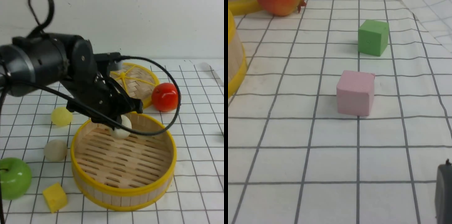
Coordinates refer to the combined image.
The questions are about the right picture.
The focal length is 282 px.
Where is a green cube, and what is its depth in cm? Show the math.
Location: (372, 37)
Endpoints: (372, 55), (373, 20)
Apparent span = √((373 − 372)² + (55 − 20)²) = 35 px
True span ≈ 4.8 cm
Distance from the camera = focal length × true span ÷ apparent span = 282 × 4.8 ÷ 35 = 38.7 cm
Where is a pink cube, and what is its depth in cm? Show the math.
Location: (355, 92)
Endpoints: (352, 115), (357, 71)
Apparent span = √((357 − 352)² + (115 − 71)²) = 44 px
True span ≈ 4.7 cm
Distance from the camera = focal length × true span ÷ apparent span = 282 × 4.7 ÷ 44 = 30.1 cm
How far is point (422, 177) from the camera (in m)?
0.246
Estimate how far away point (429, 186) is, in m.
0.240
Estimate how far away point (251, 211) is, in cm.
22.4
